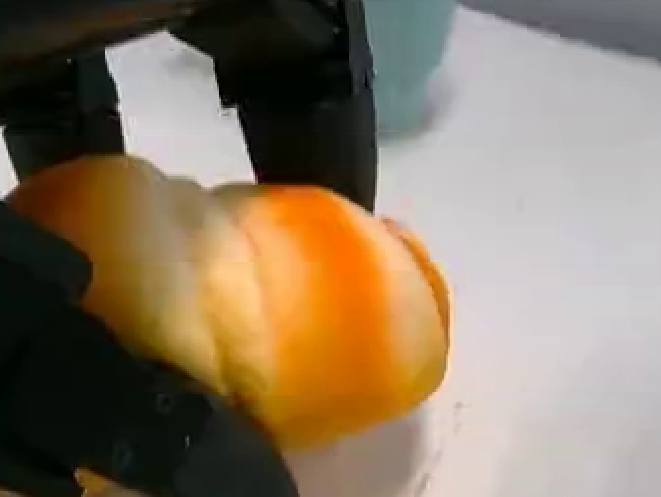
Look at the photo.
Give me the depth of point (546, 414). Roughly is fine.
194 millimetres
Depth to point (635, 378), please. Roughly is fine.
209 millimetres
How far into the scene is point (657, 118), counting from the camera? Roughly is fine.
334 millimetres
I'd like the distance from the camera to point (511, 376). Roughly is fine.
202 millimetres
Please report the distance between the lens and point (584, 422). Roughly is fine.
194 millimetres
